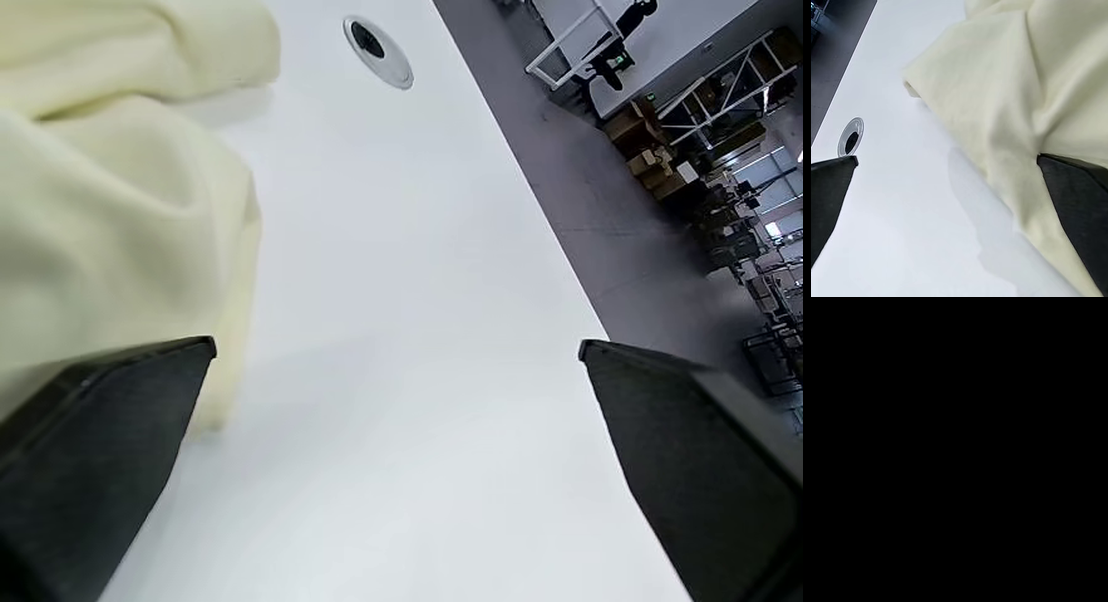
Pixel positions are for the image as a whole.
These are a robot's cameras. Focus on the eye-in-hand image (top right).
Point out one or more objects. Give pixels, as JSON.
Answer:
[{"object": "cloth", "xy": [1060, 81]}]

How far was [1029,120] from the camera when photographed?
0.105 metres

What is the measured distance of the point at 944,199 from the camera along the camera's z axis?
0.147m

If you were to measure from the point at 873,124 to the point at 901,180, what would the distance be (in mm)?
134

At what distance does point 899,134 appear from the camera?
8.89 inches

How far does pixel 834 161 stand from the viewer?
0.279 feet

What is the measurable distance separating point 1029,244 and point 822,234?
0.312ft

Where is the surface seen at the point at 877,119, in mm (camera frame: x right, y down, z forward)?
(-120, -42, 279)

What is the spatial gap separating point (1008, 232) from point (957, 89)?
110 millimetres

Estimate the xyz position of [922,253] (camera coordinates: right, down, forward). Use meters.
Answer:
(-0.029, 0.082, 0.142)

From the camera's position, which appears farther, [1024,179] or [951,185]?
[951,185]

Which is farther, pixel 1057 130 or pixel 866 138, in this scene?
pixel 866 138

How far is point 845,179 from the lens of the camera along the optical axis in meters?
0.091

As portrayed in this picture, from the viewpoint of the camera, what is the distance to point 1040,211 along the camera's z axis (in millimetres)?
97

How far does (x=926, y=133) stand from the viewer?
0.191 metres

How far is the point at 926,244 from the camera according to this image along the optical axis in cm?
14.3

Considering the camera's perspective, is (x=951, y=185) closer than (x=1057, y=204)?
No
